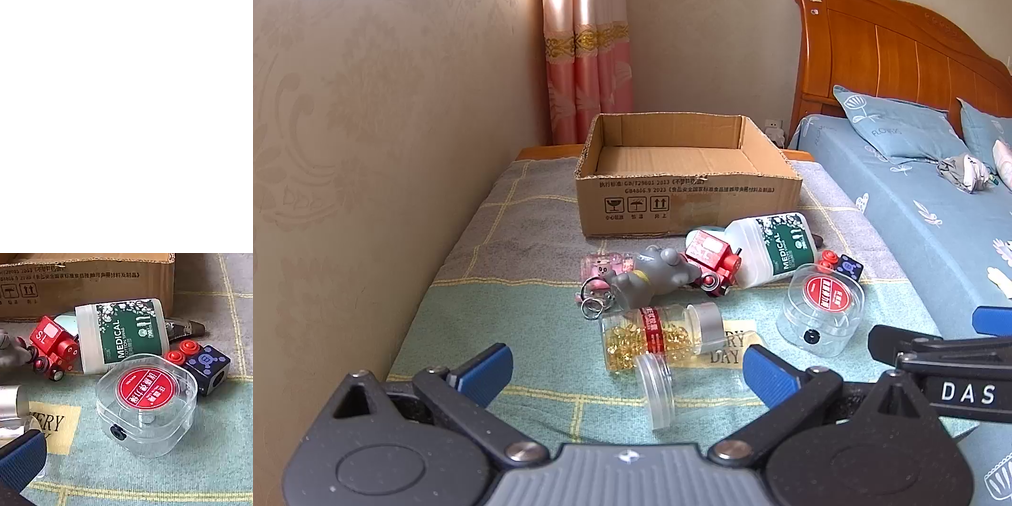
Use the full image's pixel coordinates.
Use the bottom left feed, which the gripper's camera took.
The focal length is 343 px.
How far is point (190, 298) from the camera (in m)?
0.436
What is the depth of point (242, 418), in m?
0.298
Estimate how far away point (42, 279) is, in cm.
35.6
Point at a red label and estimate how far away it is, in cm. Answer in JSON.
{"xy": [147, 404], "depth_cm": 25.9}
